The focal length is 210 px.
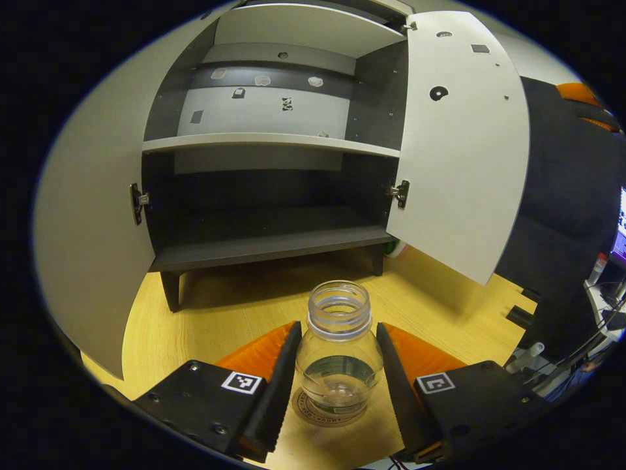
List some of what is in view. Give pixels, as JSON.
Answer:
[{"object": "clear lidless glass bottle", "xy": [338, 352]}, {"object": "round coaster", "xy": [314, 412]}]

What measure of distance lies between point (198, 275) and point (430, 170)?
1.744ft

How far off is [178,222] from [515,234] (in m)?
1.24

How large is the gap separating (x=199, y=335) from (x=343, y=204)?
0.51 metres

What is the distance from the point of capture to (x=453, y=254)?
279 mm

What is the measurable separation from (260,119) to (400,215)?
45.2 centimetres

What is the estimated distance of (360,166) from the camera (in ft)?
1.64

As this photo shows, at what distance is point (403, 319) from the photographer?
329 millimetres

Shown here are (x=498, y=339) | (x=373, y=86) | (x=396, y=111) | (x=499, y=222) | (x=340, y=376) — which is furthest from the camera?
(x=373, y=86)

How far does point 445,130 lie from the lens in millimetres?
254

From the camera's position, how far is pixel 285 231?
396mm

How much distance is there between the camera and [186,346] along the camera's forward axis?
9.53 inches

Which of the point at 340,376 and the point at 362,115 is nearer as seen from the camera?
the point at 340,376

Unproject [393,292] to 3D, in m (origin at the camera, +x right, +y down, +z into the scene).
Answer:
(0.170, 0.141, 0.405)

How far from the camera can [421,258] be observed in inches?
21.69

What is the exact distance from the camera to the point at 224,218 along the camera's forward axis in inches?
17.78

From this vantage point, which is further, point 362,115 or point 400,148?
point 362,115

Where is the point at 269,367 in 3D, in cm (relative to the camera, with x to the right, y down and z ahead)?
(-2.4, 7.5, 8.3)
